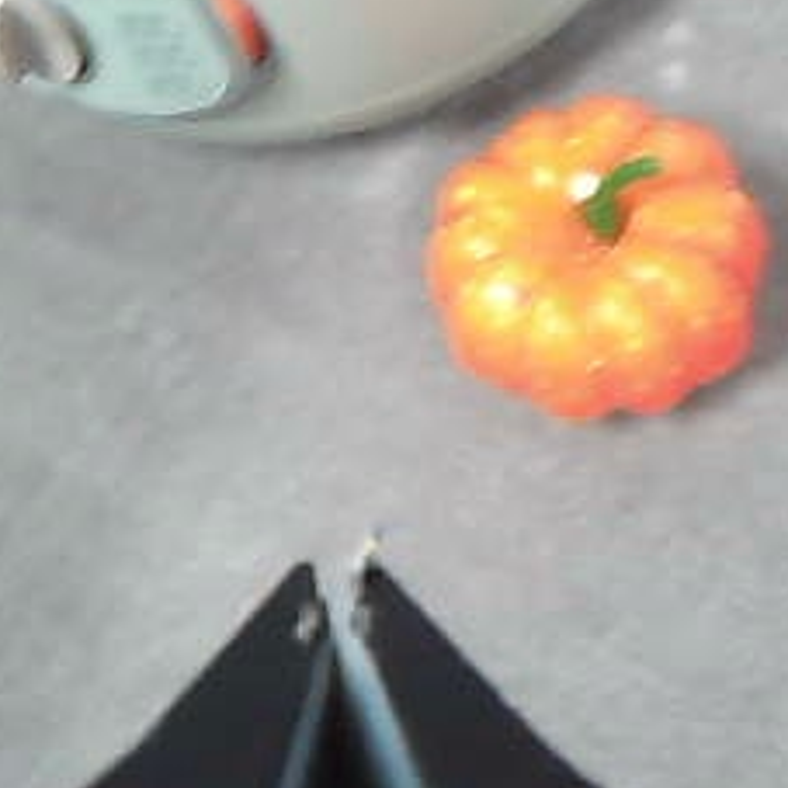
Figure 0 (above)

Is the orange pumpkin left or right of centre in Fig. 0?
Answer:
right
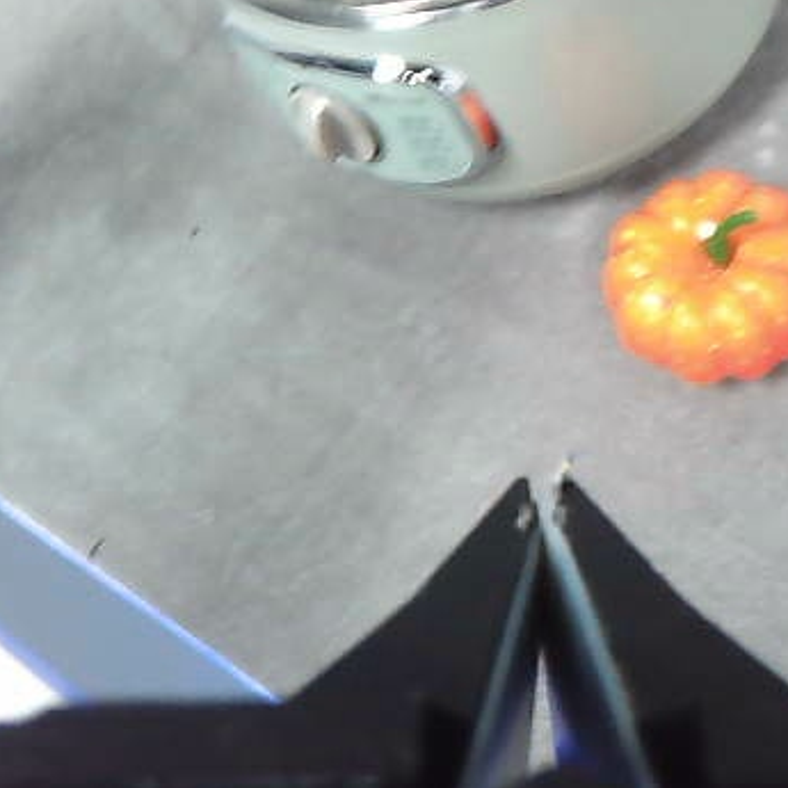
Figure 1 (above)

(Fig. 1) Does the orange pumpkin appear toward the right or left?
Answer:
right
